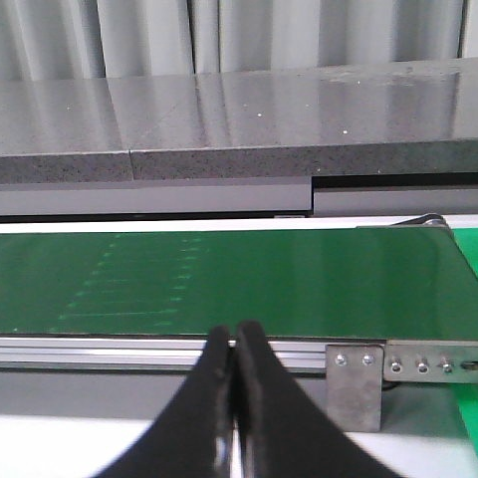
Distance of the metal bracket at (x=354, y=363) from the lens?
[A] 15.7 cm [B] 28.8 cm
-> [B] 28.8 cm
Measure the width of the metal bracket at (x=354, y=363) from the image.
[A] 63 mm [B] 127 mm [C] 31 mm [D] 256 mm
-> [C] 31 mm
